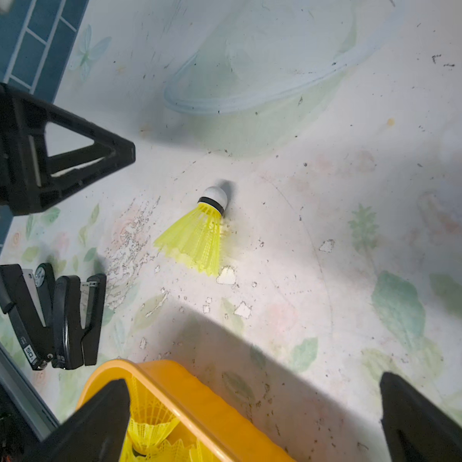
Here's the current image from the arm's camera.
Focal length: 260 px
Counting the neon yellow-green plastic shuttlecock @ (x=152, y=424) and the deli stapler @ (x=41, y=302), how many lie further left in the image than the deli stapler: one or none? none
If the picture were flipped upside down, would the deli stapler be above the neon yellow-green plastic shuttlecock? no
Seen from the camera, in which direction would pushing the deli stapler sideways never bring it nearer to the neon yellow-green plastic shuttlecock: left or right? left
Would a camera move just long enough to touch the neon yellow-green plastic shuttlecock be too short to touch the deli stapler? yes
